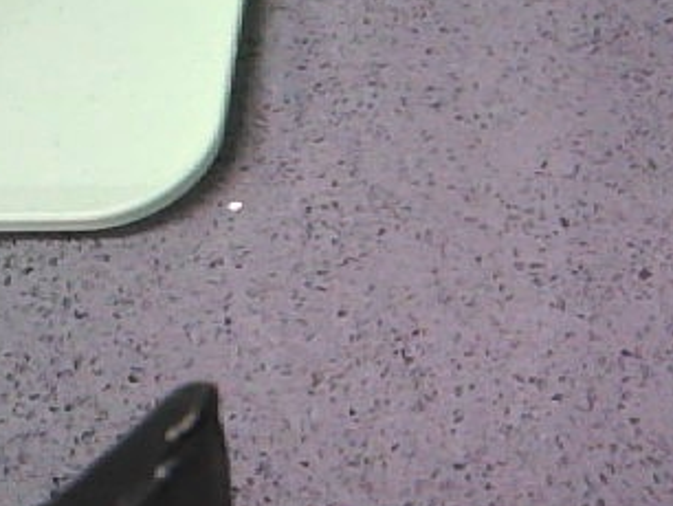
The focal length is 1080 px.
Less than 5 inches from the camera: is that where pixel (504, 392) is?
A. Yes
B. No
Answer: B
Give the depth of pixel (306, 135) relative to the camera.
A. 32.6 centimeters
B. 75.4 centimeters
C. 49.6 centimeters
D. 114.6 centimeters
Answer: A
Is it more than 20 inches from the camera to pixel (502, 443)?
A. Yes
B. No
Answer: B
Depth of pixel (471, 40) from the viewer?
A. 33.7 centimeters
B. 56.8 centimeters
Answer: A
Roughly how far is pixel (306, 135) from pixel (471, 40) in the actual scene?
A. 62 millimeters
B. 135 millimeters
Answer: A
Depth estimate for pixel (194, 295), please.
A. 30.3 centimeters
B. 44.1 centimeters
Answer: A
